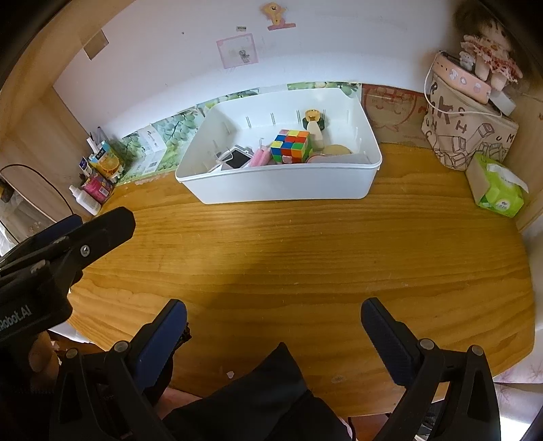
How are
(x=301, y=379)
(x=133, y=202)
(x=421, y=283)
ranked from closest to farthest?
1. (x=301, y=379)
2. (x=421, y=283)
3. (x=133, y=202)

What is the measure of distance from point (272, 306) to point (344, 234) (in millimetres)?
146

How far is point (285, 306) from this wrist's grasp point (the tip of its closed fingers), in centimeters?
15.0

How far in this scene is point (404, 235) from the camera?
27.6 cm

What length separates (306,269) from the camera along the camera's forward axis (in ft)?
0.940

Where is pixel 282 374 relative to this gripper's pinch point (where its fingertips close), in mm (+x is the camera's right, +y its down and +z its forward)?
(8, 129, 93)

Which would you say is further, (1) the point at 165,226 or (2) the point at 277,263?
(1) the point at 165,226

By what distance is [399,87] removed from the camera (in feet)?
0.974

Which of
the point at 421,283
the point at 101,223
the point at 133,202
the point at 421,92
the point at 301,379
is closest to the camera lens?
the point at 101,223

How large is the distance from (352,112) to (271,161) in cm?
22.0

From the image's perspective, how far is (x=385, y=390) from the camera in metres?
0.190

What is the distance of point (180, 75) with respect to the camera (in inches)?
12.49

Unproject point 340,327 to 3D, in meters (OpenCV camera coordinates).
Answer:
(0.084, 0.112, 0.243)

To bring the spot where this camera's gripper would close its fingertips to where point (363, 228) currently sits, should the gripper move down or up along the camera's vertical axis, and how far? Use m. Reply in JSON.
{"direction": "up", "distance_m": 0.054}

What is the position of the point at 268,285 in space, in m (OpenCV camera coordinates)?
(-0.009, 0.063, 0.287)

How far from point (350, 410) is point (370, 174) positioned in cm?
31.6

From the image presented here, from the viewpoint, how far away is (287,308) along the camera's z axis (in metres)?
0.268

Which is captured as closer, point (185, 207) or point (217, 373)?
point (217, 373)

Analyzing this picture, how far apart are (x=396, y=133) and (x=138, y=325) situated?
0.653 m

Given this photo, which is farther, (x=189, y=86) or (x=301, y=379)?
(x=189, y=86)

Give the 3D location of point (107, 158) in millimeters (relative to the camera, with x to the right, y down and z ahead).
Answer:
(-504, -245, 445)

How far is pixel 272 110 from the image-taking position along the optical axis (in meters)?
0.408

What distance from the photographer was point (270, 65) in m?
0.311

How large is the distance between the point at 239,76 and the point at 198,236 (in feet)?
1.116

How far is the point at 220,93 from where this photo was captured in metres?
0.372

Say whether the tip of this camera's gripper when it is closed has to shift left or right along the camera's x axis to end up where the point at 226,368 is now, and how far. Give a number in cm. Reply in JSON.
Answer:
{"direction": "left", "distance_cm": 6.9}

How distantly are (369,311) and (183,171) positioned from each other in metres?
0.340
